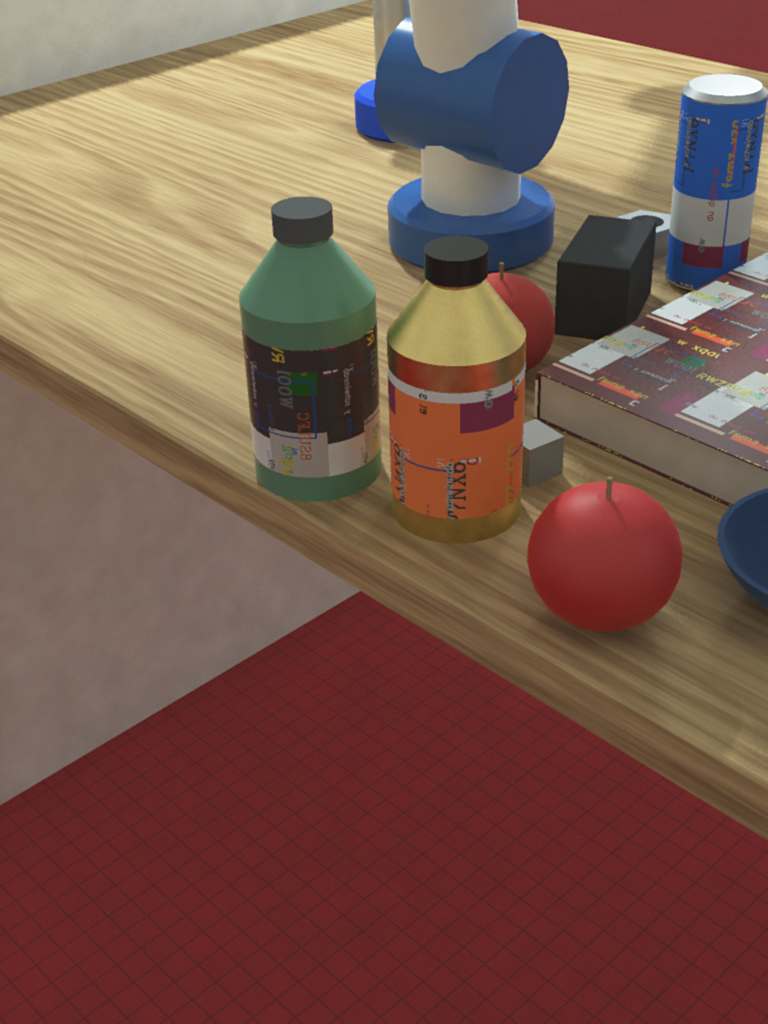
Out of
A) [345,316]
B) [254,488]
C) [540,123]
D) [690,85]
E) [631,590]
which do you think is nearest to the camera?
[631,590]

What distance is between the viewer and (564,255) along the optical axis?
854mm

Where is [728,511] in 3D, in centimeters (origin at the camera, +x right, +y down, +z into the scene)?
(16.3, 0.0, 64.8)

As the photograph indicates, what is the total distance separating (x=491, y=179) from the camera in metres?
0.943

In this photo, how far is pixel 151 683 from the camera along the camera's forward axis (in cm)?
182.0

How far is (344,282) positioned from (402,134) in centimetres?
31.8

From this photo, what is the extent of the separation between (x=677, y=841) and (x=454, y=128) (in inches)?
39.99

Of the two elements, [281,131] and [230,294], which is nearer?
[230,294]

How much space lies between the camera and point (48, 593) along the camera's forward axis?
1.635 m

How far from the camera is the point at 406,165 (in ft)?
3.759

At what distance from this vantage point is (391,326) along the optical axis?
2.162 ft

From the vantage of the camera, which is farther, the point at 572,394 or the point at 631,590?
the point at 572,394

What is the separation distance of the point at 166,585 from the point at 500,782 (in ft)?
1.628

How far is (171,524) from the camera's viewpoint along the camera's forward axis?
1733 millimetres

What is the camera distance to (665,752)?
1.897 ft

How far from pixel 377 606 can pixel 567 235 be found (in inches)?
42.71

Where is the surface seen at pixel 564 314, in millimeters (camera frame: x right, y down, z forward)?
(114, -125, 865)
